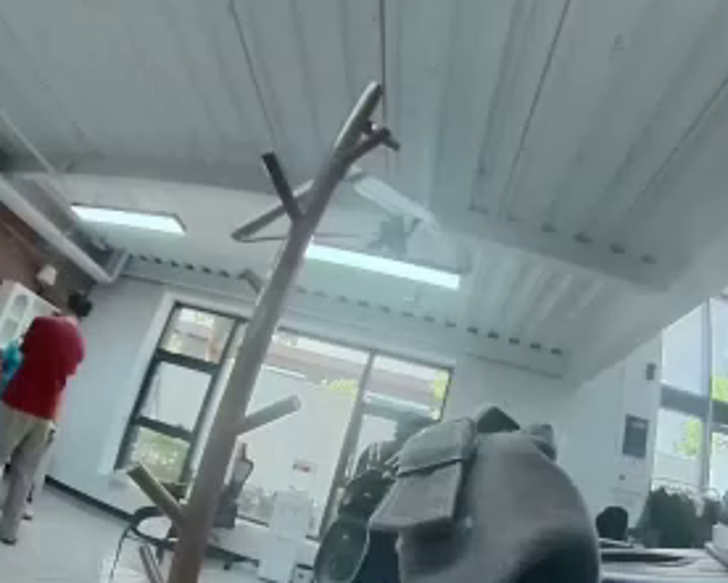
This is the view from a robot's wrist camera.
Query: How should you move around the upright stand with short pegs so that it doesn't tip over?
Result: Slowly, without bumping it
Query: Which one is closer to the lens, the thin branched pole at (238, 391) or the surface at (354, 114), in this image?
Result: The thin branched pole at (238, 391) is in front.
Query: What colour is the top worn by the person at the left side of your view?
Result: The person's top is red.
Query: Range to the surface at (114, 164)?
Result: 10.2 feet.
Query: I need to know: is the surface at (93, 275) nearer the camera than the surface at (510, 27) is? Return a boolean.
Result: False
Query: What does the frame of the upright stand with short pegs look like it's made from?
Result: It looks like it's made of wood.
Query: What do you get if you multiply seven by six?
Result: Forty-two
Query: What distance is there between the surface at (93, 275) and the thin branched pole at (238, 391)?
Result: Just about 16.8 feet.
